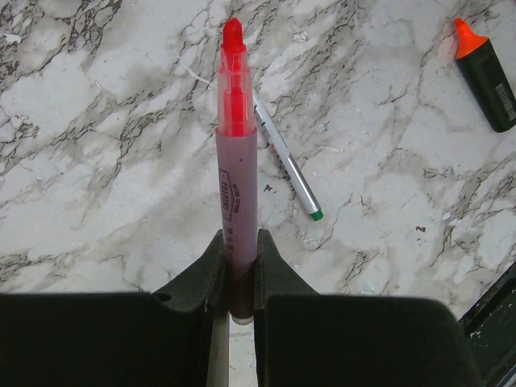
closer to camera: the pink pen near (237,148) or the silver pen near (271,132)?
the pink pen
